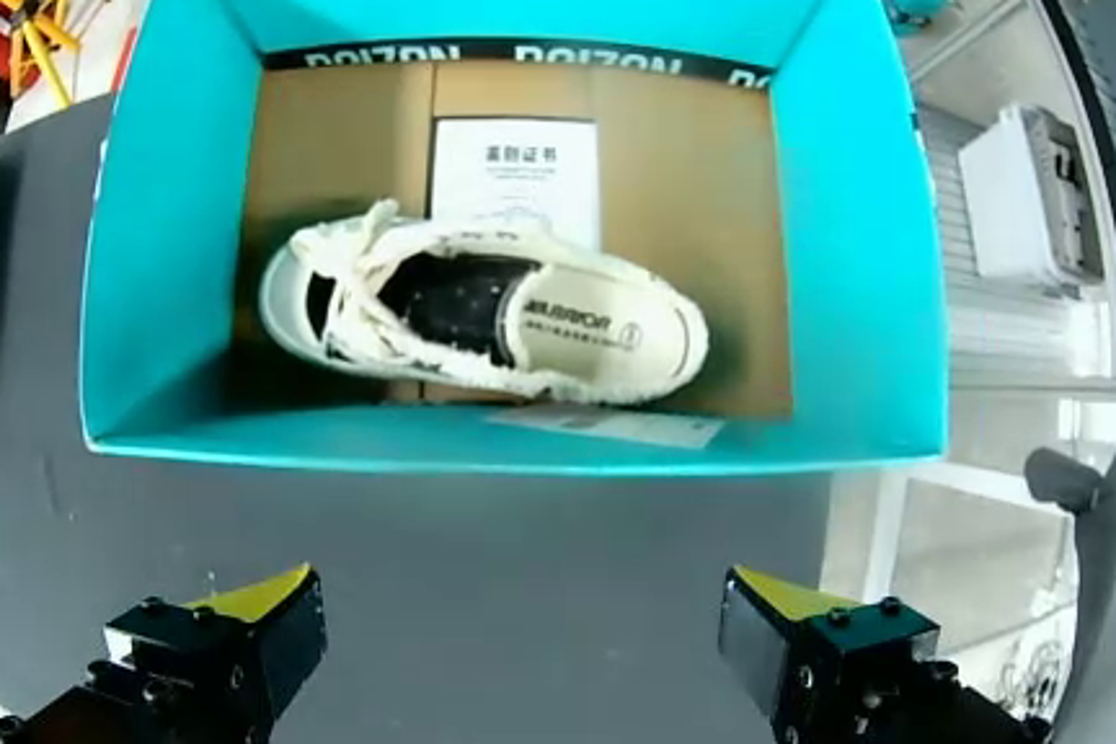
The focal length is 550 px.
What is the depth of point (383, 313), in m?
0.258
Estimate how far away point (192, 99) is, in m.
0.253
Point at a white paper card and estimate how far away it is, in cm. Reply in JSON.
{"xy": [515, 174], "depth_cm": 34.4}
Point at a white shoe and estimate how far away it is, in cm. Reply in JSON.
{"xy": [378, 293], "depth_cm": 27.3}
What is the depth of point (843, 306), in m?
0.276
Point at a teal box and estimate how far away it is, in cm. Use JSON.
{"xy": [786, 6], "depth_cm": 25.2}
